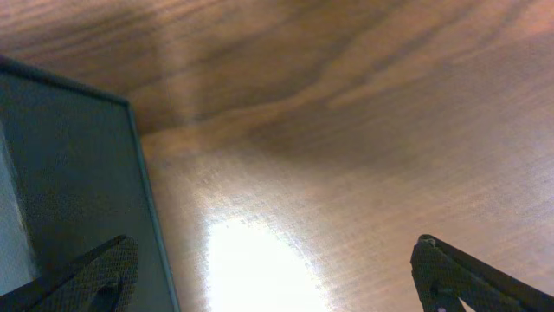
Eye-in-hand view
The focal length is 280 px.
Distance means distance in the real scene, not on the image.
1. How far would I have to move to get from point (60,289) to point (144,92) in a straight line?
approx 12.0 cm
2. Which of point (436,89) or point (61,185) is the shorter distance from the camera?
Point (61,185) sits closer.
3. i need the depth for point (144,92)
Around 15.9 cm.
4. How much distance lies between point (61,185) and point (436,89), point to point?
That's roughly 18.7 cm.
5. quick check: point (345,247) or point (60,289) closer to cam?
I'd say point (60,289).
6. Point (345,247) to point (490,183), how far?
9.3 cm or so.
